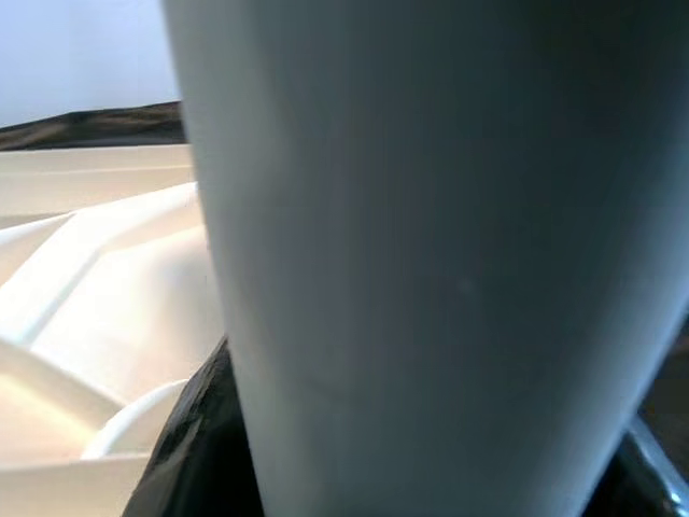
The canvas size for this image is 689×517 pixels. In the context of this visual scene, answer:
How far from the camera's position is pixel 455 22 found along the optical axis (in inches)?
1.57

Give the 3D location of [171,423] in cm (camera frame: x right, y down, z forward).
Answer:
(-2.6, 2.5, 6.4)

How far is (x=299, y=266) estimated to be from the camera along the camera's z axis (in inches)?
2.07

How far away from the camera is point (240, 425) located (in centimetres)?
6.5

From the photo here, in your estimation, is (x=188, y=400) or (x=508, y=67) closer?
(x=508, y=67)

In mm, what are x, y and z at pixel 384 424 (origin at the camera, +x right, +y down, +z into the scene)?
(6, 23, 59)

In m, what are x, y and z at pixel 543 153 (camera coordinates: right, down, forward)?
(0.020, -0.010, 0.044)

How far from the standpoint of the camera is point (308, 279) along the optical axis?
53mm

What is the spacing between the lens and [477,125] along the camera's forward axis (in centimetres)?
4.3

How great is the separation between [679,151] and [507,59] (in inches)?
0.89

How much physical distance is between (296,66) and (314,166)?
0.011 m

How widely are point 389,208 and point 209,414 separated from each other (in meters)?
0.042

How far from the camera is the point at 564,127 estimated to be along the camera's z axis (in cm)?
4.3

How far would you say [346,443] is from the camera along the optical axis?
0.201 feet

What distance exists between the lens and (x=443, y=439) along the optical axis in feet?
0.194

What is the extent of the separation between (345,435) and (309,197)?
0.113 ft

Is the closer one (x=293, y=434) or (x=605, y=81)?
(x=605, y=81)

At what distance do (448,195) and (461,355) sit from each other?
0.021m

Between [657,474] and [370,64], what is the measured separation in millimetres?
69

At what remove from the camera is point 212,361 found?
0.074 m
